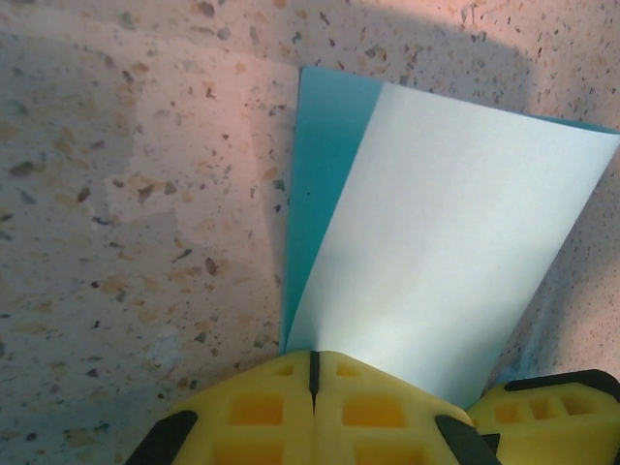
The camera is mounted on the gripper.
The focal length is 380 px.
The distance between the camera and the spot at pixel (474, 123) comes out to 9.0 centimetres.
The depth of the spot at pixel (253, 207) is 7.6 centimetres.
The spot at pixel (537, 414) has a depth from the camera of 14.2 centimetres.
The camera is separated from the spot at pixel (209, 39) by 6.3 centimetres.
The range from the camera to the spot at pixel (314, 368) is 7.8 centimetres.
